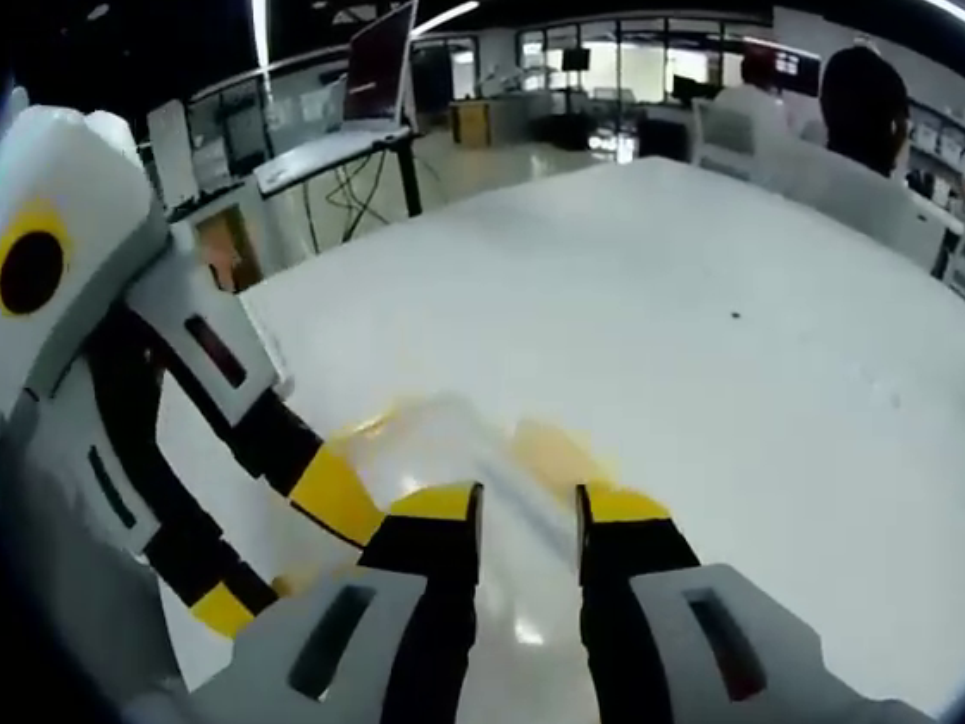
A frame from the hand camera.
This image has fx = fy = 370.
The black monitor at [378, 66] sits 520 millimeters from the camera.
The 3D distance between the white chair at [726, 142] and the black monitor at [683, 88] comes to 2886 millimeters.
